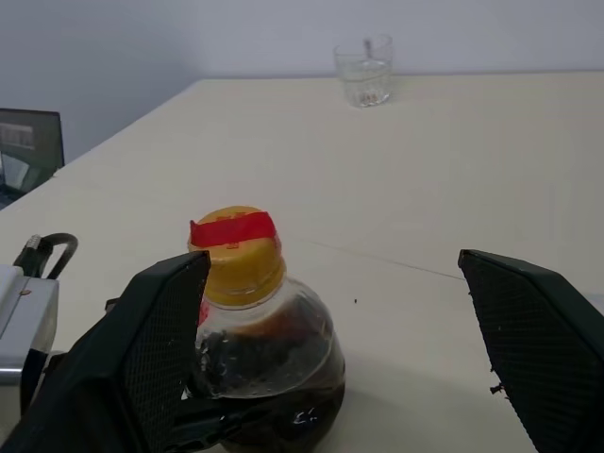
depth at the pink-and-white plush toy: no pink-and-white plush toy in view
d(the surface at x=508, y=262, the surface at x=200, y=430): 0.139 m
